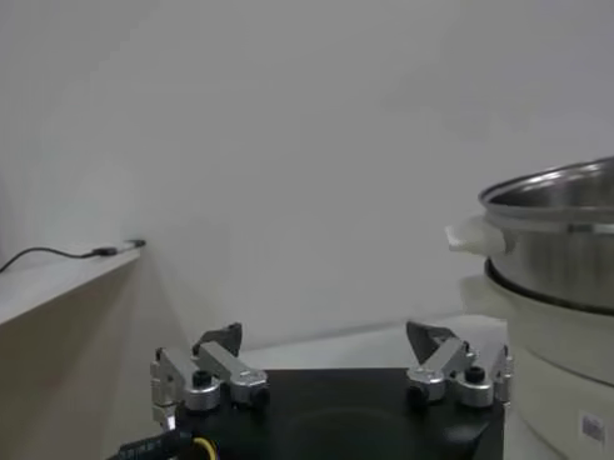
**the depth at the point at <527, 38>? Answer in a sentence.**
Along the camera's viewing axis, the point at <527, 38> is 59 centimetres out.

**How far is the point at <522, 241> from where the picture was taken? Answer in a sentence.**
The point at <522, 241> appears at a camera distance of 32 centimetres.

**Does the point at <327, 108> or the point at <572, 415> sit farther from the camera? Answer in a sentence.**
When the point at <327, 108> and the point at <572, 415> are compared by camera distance, the farther is the point at <327, 108>.

**distance the point at <527, 38> and the point at <572, 415>
Answer in a sentence.**
The point at <527, 38> and the point at <572, 415> sit about 51 centimetres from each other.

**how far away is the point at <120, 314> from the point at <145, 390>
Answer in a sentence.**
In the real scene, the point at <145, 390> and the point at <120, 314> are separated by 15 centimetres, point to point.

